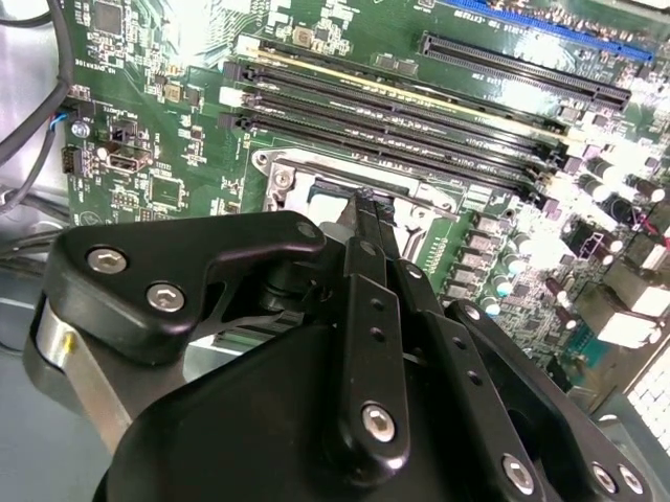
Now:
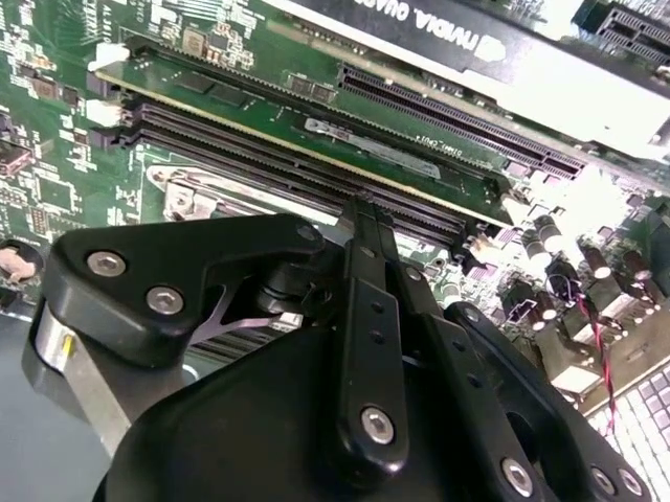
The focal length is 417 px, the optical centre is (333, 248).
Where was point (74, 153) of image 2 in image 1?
[189, 149]
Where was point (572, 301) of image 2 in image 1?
[637, 224]
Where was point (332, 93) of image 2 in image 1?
[413, 67]
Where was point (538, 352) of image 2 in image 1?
[610, 291]
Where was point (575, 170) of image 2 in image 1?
[621, 102]
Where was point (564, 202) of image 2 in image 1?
[614, 137]
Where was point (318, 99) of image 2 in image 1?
[402, 74]
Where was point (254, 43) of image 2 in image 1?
[350, 32]
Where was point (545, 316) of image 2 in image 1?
[613, 248]
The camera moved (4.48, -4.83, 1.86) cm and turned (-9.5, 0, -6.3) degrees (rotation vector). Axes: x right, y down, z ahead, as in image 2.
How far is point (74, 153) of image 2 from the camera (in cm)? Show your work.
Same point in image 1: (189, 149)
Lens distortion: small
With the camera's turn undone = (189, 149) rotated by (9.5, 0, 6.3) degrees = (197, 56)
Shift in x = 197 − 74 = 123 px
Pixels from centre = 197 − 333 = -136 px
Depth = (focal length × move right − pixels from centre × move ahead) / shift = (417 × 4.48 − (-136) × 1.86) / 123 = (1868.16 − (-252.96)) / 123 = 2121.12 / 123 = 17.2 cm
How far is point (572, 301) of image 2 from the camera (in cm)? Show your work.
Same point in image 1: (637, 224)
Lens distortion: small
With the camera's turn undone = (637, 224) rotated by (9.5, 0, 6.3) degrees = (647, 188)
Shift in y = 188 − 301 = -113 px
Pixels from centre = 188 − 248 = -60 px
Depth = (focal length × move down − pixels from centre × move ahead) / shift = (417 × (-4.83) − (-60) × 1.86) / (-113) = (-2014.11 − (-111.6)) / (-113) = -1902.51 / (-113) = 16.8 cm
